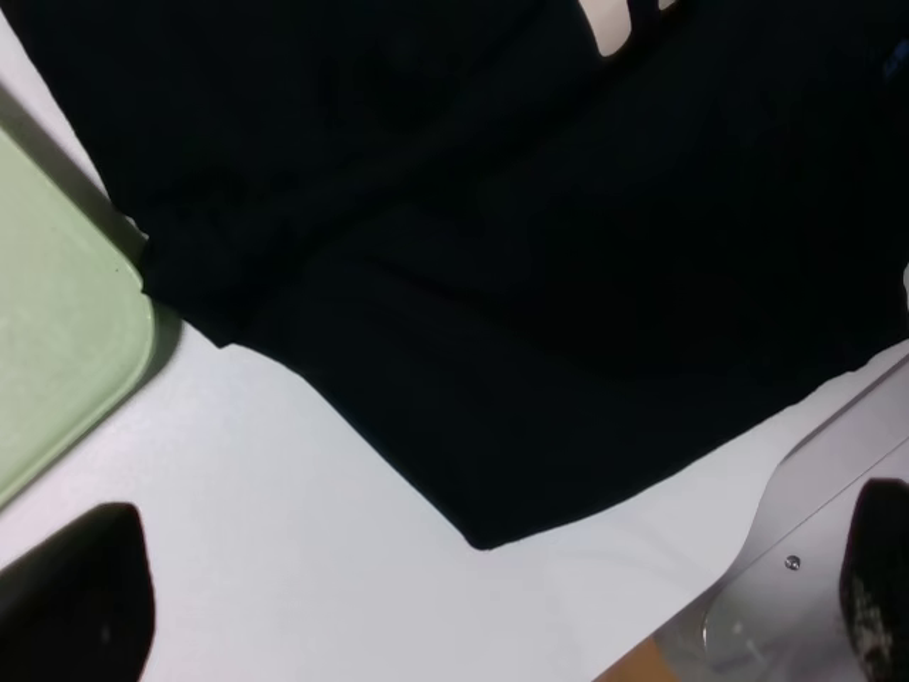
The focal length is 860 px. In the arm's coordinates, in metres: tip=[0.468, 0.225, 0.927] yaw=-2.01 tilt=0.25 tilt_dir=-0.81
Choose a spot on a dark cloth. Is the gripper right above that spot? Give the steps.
Dark cloth: pixel (554, 266)
Where the gripper would land: (420, 337)
Offset right in the picture ≈ 0.050 m
Offset up in the picture ≈ 0.026 m
Picture right, in the arm's axes = (cos(yaw), sin(yaw)) = (cos(-2.01), sin(-2.01)) = (-0.425, -0.905)
Picture up, in the arm's axes = (-sin(yaw), cos(yaw)) = (0.905, -0.425)
Move = offset right × picture right + offset up × picture up = 0.050 × (-0.425, -0.905) + 0.026 × (0.905, -0.425) = (0.002, -0.056) m
Target = tip + move = (0.468, 0.225) + (0.002, -0.056) = (0.470, 0.169) m
Distance to move = √(0.002² + (-0.056)²) = 0.056 m
Lined up (within 0.02 m)? 0.056 ≥ 0.02, so no
